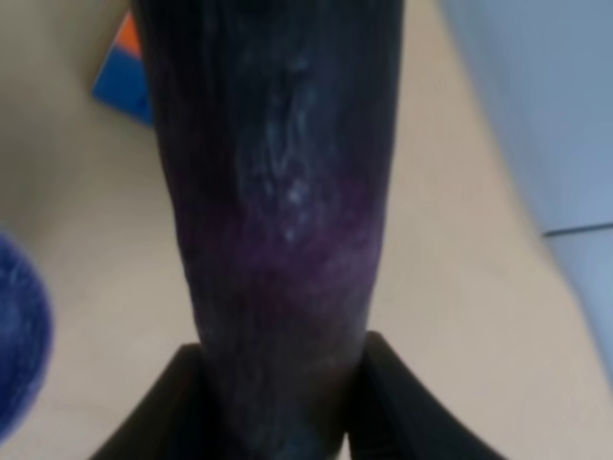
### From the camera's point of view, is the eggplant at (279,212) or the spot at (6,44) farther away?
The spot at (6,44) is more distant.

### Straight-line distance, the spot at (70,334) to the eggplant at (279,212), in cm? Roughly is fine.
19 centimeters or so.

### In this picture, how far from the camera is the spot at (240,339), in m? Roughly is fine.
Approximately 0.09 meters.

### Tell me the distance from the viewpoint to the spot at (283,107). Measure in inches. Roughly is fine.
Depth: 3 inches.

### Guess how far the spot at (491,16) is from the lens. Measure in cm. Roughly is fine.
Maybe 36 centimeters.

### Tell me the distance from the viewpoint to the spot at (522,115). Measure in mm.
368 millimeters from the camera.

